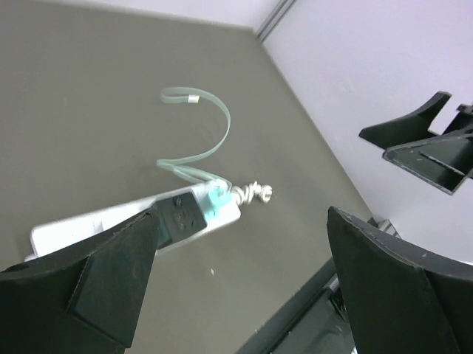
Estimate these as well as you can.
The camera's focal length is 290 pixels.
How far is it from the fingertips to the power strip? I need it in centimeters. A rough figure will do. Don't use digits. -> Twenty-nine centimetres.
